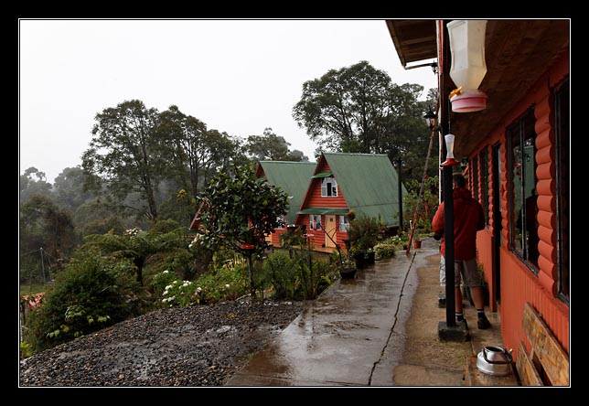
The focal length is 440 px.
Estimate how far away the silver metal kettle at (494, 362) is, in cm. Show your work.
Opposite edges: (476, 361), (512, 361)
Actual size ≈ 25.9 cm
Size in pixels = 512 − 476 = 36 px
Distance = focal length × actual size ÷ size in pixels = 440 × 25.9 ÷ 36 = 316.6 cm
